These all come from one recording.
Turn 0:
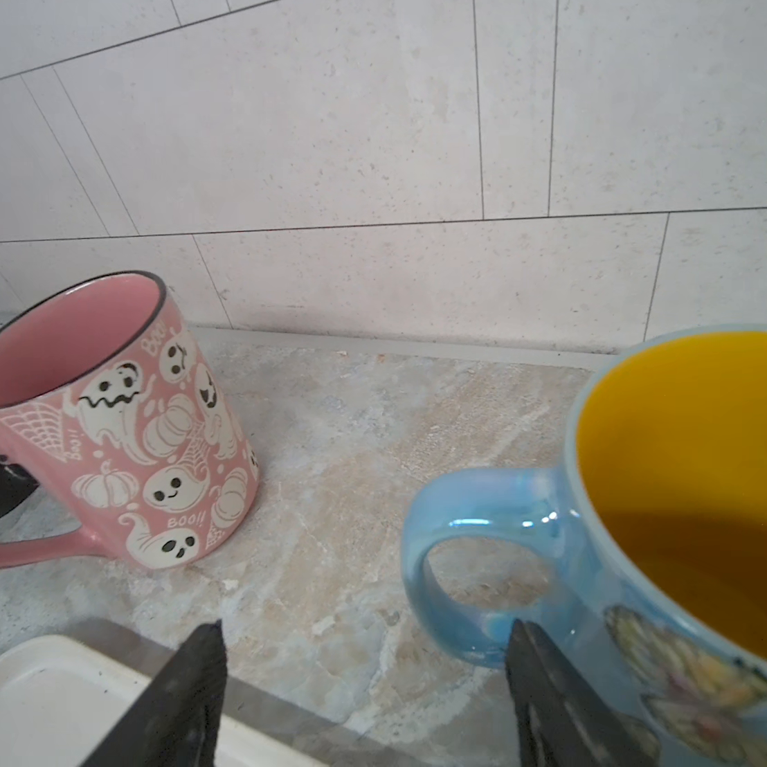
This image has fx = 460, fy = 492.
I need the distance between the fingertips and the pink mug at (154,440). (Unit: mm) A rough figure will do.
About 136 mm.

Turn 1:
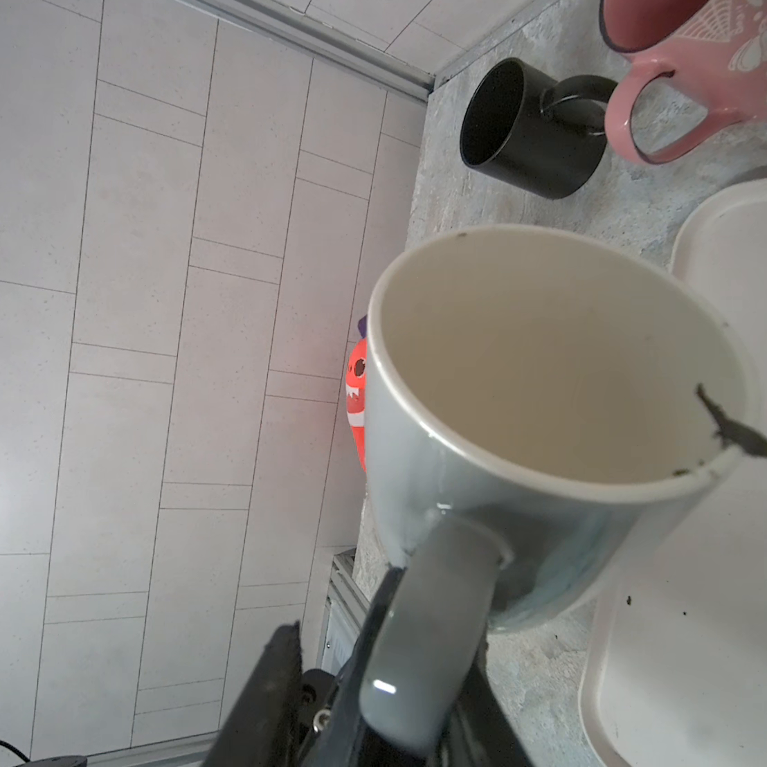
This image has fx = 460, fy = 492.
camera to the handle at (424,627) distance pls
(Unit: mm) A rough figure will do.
About 66 mm.

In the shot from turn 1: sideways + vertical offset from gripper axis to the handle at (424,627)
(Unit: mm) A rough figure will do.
8 mm to the right, 28 mm up.

